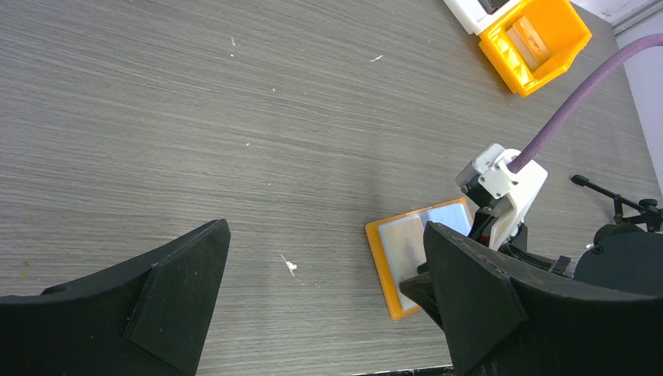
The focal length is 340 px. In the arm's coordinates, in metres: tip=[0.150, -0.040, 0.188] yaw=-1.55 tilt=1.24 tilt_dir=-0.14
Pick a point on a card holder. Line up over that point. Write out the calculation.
Card holder: pixel (402, 247)
Spot straight below the gripper: (243, 268)
Offset right in the image ~ 0.165 m
Offset up in the image ~ 0.028 m
Image right, in the arm's axes = (cos(yaw), sin(yaw)) = (cos(-1.55), sin(-1.55)) = (0.021, -1.000)
Image up, in the arm's axes = (-sin(yaw), cos(yaw)) = (1.000, 0.021)
Move = offset right * image right + offset up * image up = 0.165 * (0.021, -1.000) + 0.028 * (1.000, 0.021) = (0.031, -0.164) m
Target = tip + move = (0.150, -0.040) + (0.031, -0.164) = (0.181, -0.204) m
Distance to move = sqrt(0.031**2 + (-0.164)**2) = 0.167 m
Lined up to begin with (within 0.02 m)? 0.167 >= 0.02, so no
